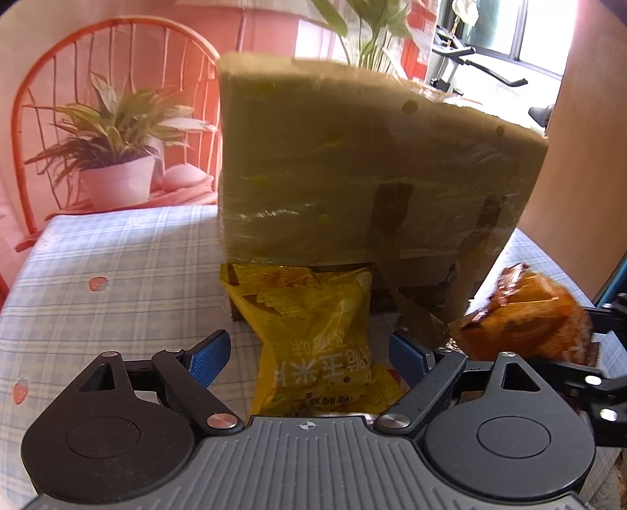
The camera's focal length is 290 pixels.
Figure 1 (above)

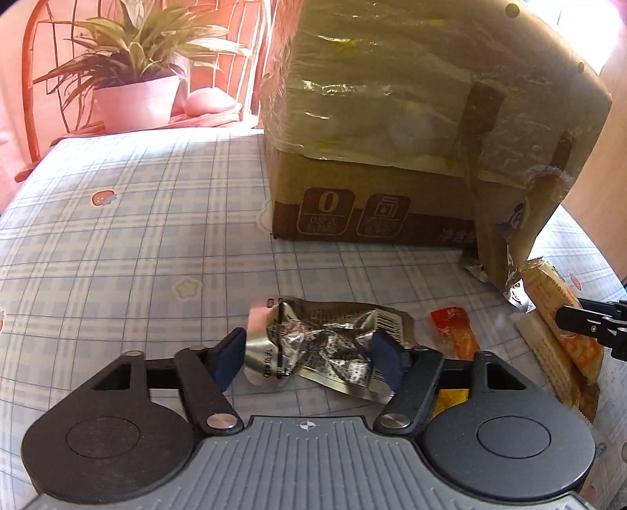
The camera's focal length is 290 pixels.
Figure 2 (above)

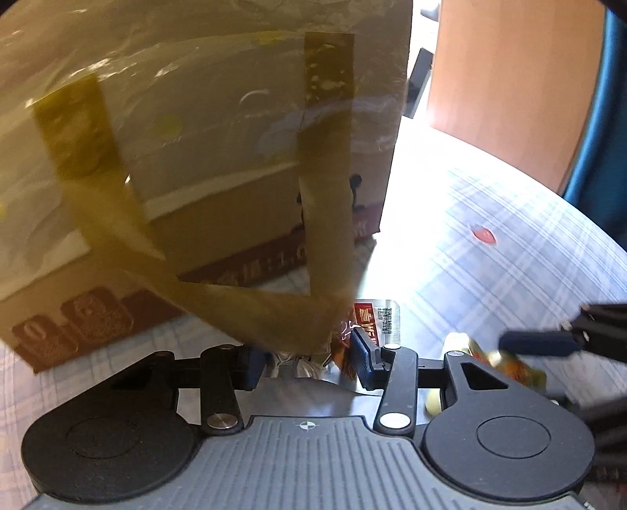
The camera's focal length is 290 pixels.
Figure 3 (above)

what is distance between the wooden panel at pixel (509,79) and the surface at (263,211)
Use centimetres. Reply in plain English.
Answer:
About 47.4 centimetres, straight-line.
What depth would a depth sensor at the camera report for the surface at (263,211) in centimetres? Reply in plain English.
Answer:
15.9 centimetres.
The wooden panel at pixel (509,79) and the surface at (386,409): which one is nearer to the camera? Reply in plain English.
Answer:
That would be the surface at (386,409).
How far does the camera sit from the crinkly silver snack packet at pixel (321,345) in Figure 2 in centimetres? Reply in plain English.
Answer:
Roughly 14.6 centimetres from the viewpoint.
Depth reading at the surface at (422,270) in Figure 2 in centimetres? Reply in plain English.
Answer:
That's 23.0 centimetres.
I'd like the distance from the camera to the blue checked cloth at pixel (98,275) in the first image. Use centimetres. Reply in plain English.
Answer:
Depth: 28.3 centimetres.
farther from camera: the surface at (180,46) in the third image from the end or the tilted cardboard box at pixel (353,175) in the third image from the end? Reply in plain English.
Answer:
The surface at (180,46) in the third image from the end is further away.
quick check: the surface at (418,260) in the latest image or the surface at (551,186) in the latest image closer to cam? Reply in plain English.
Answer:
The surface at (418,260) in the latest image, by the look of it.
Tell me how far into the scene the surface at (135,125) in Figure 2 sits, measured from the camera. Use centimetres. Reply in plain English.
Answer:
The camera is 36.6 centimetres from the surface at (135,125) in Figure 2.
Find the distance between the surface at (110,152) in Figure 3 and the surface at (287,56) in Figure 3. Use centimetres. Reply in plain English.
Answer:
Best guess: 8.7 centimetres.
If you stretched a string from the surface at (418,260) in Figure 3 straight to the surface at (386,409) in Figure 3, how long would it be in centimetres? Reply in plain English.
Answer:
Around 18.6 centimetres, point to point.
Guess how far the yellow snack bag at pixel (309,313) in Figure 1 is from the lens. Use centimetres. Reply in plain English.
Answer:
It's 19.5 centimetres away.
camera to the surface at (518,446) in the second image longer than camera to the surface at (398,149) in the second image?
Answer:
no
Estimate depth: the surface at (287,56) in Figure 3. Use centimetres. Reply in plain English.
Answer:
Maybe 10.7 centimetres.
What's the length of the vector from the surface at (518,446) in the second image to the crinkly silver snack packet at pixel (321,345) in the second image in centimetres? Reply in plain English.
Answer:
Estimated: 11.1 centimetres.
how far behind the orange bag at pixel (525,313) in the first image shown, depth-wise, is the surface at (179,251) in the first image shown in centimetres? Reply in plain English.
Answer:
Looks like 19.8 centimetres.
